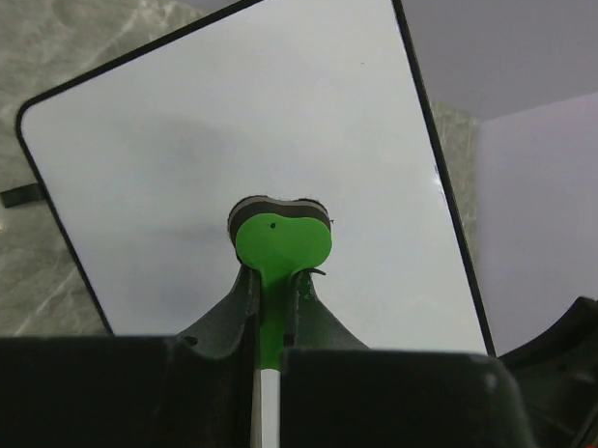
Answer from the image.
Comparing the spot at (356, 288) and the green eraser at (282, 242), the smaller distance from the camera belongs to the green eraser at (282, 242).
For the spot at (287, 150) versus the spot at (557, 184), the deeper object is the spot at (557, 184).
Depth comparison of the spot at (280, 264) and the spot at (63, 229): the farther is the spot at (63, 229).
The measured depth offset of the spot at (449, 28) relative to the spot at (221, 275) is eighteen centimetres.
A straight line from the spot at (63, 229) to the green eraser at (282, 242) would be twenty-seven centimetres long.
